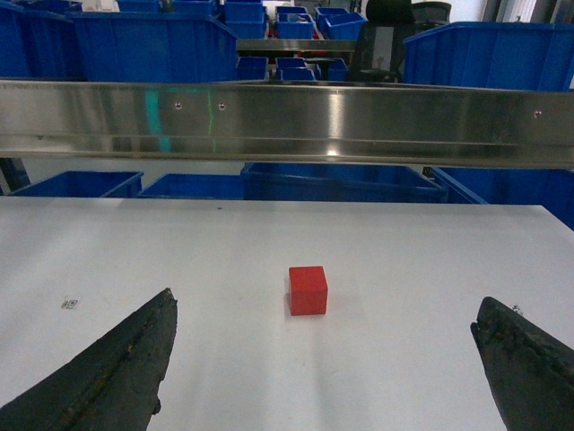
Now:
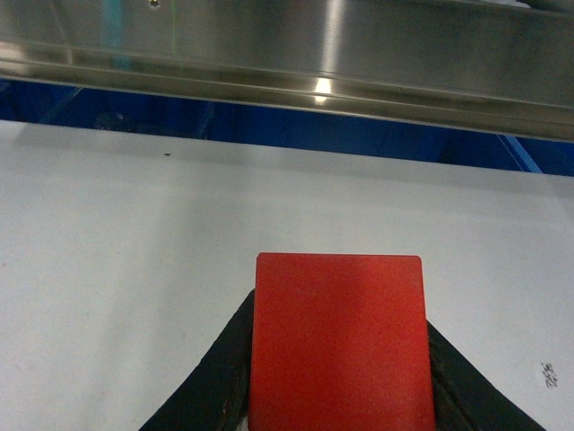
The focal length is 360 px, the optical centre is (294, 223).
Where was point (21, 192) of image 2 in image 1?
[123, 231]
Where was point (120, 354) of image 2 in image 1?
[197, 307]
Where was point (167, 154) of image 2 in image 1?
[219, 208]
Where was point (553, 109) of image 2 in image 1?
[477, 148]
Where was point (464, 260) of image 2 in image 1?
[441, 255]
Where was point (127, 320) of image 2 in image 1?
[200, 290]
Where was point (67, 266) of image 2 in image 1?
[157, 265]
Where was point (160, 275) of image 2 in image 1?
[221, 268]
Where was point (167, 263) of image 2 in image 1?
[225, 262]
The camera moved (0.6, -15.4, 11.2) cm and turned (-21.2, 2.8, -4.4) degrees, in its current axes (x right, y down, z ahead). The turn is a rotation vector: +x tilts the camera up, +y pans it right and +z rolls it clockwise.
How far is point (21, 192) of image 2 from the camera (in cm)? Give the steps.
Same point in image 1: (123, 231)
Lens distortion: small
With the camera's turn undone = (123, 231) rotated by (21.2, -2.8, 4.4) degrees = (93, 75)
Disparity in y = 75 − 192 = -117 px
Pixels from centre = 75 − 223 = -148 px
Depth = (focal length × move down − pixels from centre × move ahead) ÷ disparity = (360 × (-15.4) − (-148) × 11.2) ÷ (-117) = (-5544 − (-1657.6)) ÷ (-117) = -3886.4 ÷ (-117) = 33.2 cm
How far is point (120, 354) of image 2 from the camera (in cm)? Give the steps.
Same point in image 1: (197, 307)
Lens distortion: small
With the camera's turn undone = (197, 307) rotated by (21.2, -2.8, 4.4) degrees = (178, 164)
Disparity in y = 164 − 354 = -190 px
Pixels from centre = 164 − 223 = -59 px
Depth = (focal length × move down − pixels from centre × move ahead) ÷ disparity = (360 × (-15.4) − (-59) × 11.2) ÷ (-190) = (-5544 − (-660.8)) ÷ (-190) = -4883.2 ÷ (-190) = 25.7 cm
